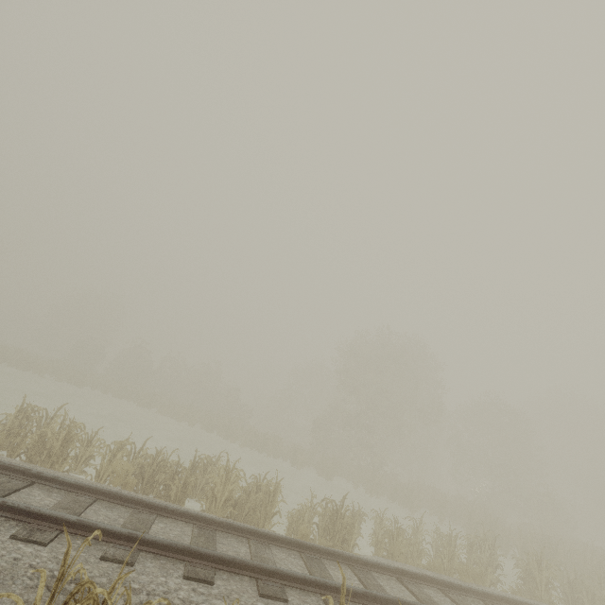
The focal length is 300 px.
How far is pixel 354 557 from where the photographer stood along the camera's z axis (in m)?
6.98

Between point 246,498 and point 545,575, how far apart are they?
33.7 feet

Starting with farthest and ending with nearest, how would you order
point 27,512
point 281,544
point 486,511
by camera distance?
point 486,511 > point 281,544 > point 27,512

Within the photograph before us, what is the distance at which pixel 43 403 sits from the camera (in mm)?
20031

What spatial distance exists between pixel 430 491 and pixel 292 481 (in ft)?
42.3

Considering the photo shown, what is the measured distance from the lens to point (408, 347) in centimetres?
3381

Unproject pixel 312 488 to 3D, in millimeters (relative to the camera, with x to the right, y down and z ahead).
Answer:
(650, 12157, 19797)

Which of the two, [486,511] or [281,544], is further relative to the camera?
[486,511]

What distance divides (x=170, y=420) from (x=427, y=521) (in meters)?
23.1

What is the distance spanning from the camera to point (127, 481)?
799 cm

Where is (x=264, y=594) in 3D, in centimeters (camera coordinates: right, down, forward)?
(-60, 458, 475)

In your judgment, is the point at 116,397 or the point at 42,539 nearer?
the point at 42,539

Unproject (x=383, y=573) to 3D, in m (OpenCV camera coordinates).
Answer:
(1.87, 6.27, 7.00)

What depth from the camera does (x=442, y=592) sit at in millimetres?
7199

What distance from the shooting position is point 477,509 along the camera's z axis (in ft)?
67.5

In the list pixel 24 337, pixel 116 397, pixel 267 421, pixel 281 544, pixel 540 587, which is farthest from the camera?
pixel 24 337

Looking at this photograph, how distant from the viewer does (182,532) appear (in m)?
5.96

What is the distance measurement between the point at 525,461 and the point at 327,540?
1285 inches

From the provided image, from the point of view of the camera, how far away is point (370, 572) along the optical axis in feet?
22.5

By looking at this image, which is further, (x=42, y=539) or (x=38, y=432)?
(x=38, y=432)

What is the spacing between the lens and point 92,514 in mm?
5523
